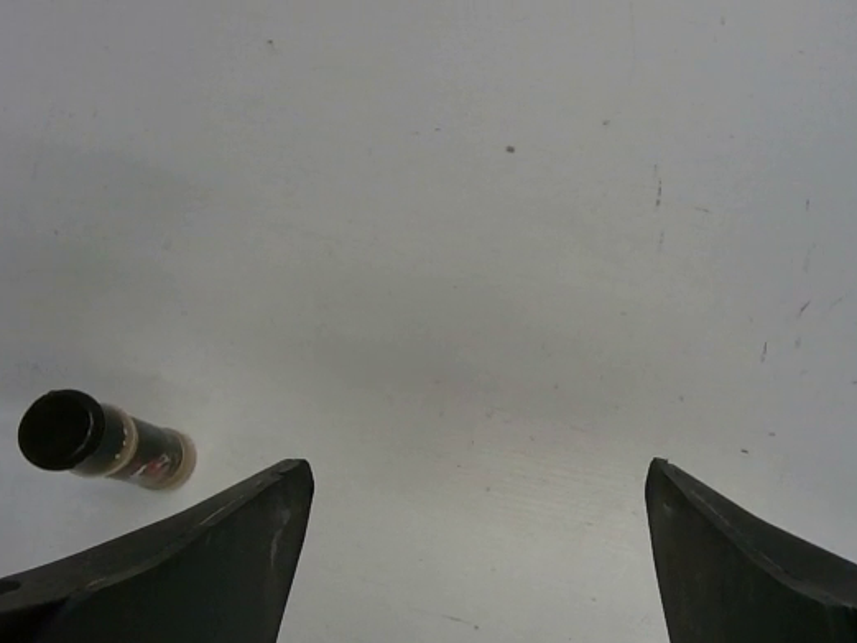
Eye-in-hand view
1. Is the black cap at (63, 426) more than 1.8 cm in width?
yep
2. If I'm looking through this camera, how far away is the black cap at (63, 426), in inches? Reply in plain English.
Looking through the camera, the black cap at (63, 426) is about 12.2 in away.
